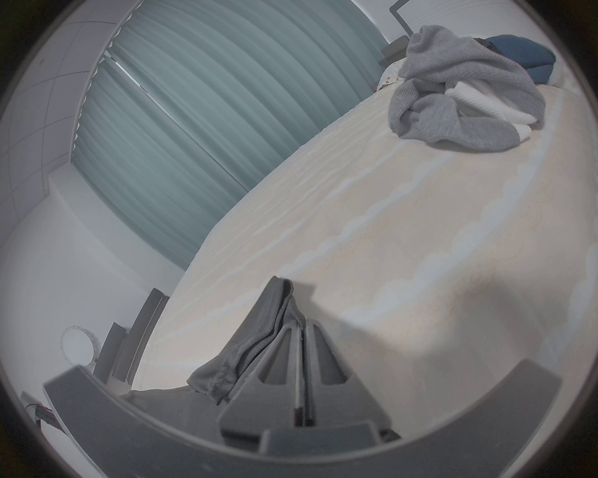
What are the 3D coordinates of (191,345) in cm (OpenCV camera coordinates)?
(-17.8, 17.6, 20.8)

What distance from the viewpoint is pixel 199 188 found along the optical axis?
1.36 meters

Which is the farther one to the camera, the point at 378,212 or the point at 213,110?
the point at 213,110

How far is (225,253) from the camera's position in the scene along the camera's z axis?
398 mm

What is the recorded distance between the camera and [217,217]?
1567 millimetres

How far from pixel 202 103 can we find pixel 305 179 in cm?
132.2

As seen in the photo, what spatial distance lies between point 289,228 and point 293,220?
0.01m

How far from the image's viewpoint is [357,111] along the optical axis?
563 millimetres

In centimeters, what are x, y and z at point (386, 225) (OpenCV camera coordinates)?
(7.0, -1.1, 11.9)

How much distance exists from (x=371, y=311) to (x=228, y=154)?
1472 mm

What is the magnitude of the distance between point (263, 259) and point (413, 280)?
18.7 cm

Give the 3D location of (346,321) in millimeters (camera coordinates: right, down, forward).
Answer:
(30, 53, 94)

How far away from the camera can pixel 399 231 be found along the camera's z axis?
0.11m

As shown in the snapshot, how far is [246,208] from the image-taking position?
25.37 inches

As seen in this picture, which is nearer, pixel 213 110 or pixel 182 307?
pixel 182 307

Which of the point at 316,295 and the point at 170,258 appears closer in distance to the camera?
the point at 316,295

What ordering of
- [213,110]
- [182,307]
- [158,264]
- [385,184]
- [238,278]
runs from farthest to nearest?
[158,264] → [213,110] → [182,307] → [238,278] → [385,184]

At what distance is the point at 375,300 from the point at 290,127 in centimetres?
134.3

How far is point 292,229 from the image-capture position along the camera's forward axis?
0.736 feet

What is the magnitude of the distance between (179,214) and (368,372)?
2015 millimetres

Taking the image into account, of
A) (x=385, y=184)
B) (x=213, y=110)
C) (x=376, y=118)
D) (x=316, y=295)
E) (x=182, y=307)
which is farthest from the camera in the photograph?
(x=213, y=110)

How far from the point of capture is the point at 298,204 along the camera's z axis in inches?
10.59

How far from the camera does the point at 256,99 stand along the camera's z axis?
0.94m
